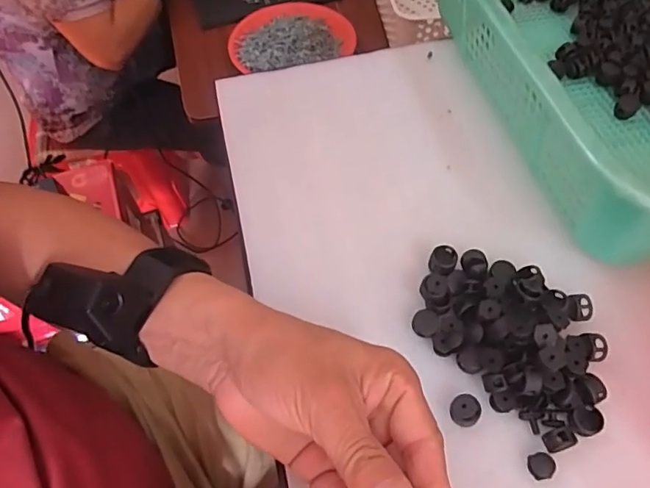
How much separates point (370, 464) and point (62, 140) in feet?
3.354

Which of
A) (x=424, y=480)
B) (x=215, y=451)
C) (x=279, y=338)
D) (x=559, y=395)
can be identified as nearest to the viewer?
(x=424, y=480)

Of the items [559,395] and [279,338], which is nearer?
[279,338]

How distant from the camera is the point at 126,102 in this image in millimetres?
1015

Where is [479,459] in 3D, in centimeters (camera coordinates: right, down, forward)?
(8.9, 12.3, 29.7)

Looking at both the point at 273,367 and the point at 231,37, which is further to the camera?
the point at 231,37

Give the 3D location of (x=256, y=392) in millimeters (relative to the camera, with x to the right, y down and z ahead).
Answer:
(-32, 70, 244)

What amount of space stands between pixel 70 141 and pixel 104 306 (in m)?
0.911

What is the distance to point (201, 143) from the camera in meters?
1.083

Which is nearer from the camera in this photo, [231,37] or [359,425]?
[359,425]

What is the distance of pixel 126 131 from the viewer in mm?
1054

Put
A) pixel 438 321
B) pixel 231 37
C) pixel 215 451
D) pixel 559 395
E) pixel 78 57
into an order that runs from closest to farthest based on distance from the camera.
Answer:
pixel 559 395 < pixel 438 321 < pixel 215 451 < pixel 231 37 < pixel 78 57

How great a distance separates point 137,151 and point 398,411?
3.247 feet

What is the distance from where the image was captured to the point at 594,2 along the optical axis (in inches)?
19.70

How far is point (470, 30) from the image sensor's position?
446 mm

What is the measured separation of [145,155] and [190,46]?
1.100ft

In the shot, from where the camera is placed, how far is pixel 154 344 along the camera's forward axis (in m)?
0.298

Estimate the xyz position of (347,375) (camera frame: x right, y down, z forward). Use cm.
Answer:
(1.1, 6.2, 24.5)

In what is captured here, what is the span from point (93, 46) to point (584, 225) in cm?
78.3

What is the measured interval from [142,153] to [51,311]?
88.8 centimetres

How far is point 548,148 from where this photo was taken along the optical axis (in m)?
0.361

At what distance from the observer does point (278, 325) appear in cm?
26.3

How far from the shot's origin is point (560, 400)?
0.979 feet
